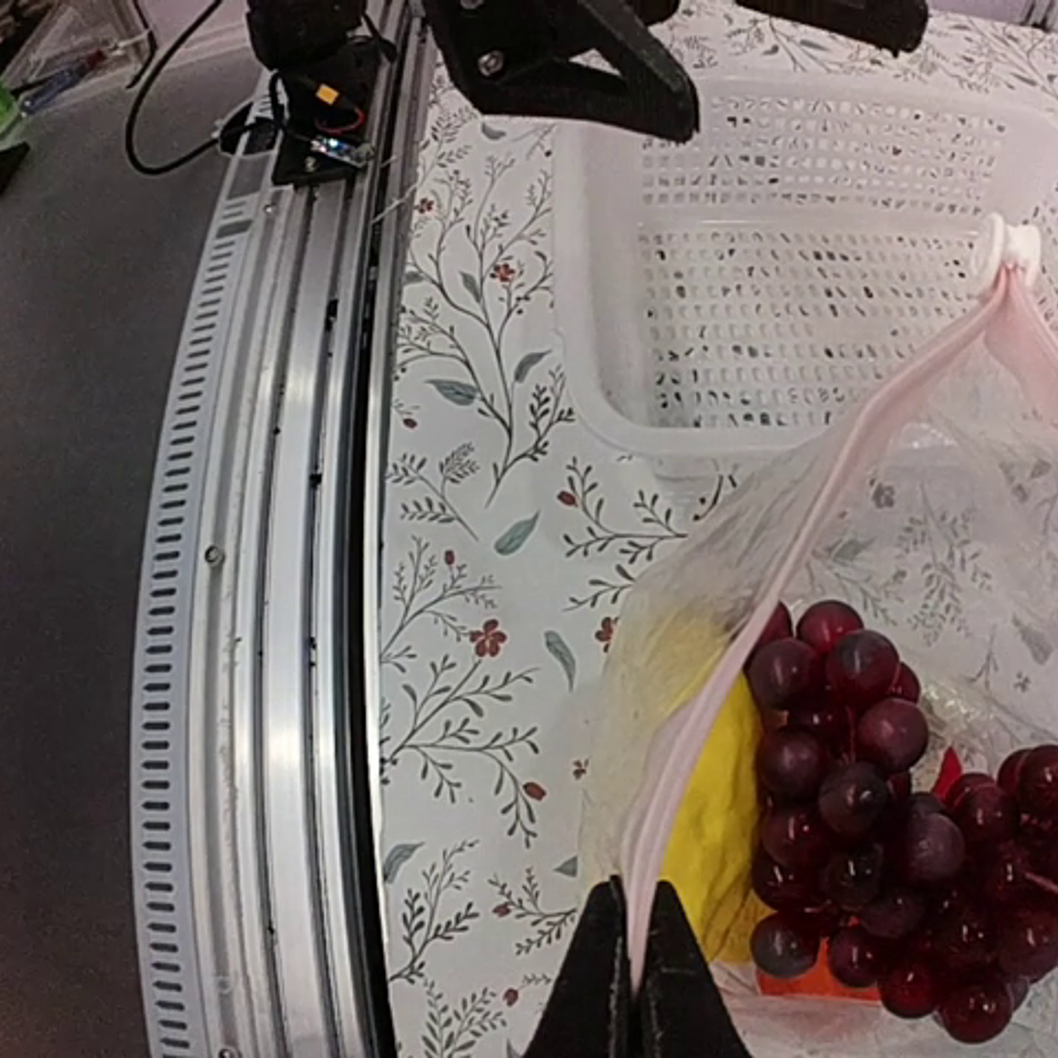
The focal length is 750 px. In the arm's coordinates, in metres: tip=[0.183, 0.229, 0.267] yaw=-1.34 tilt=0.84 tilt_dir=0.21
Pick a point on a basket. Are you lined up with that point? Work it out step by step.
Basket: pixel (754, 270)
Where the gripper would land, going straight down: (617, 847)
Offset right in the image ≈ 0.095 m
Offset up in the image ≈ 0.343 m
Image right, in the arm's axes = (cos(yaw), sin(yaw)) = (cos(-1.34), sin(-1.34)) = (0.229, -0.973)
Image up, in the arm's axes = (-sin(yaw), cos(yaw)) = (0.973, 0.229)
Move = offset right × image right + offset up × image up = 0.095 × (0.229, -0.973) + 0.343 × (0.973, 0.229) = (0.355, -0.014) m
Target = tip + move = (0.183, 0.229) + (0.355, -0.014) = (0.538, 0.215) m
Length of the move = √(0.355² + (-0.014)²) = 0.355 m
Lined up (within 0.02 m)? 0.355 ≥ 0.02, so no
